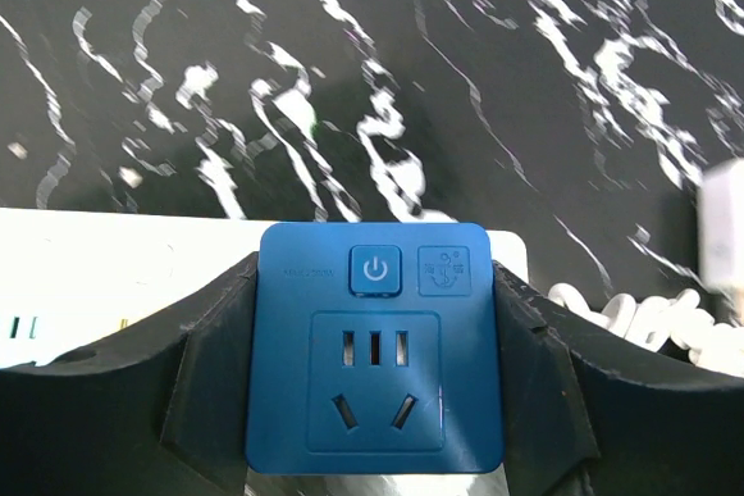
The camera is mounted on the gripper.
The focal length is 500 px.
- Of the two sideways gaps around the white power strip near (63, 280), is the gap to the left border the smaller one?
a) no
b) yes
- b
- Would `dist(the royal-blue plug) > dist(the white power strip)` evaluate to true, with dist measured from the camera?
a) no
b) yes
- a
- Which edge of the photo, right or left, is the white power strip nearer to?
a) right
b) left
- b
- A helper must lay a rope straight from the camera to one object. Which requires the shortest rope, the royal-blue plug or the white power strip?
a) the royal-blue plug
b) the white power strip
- a
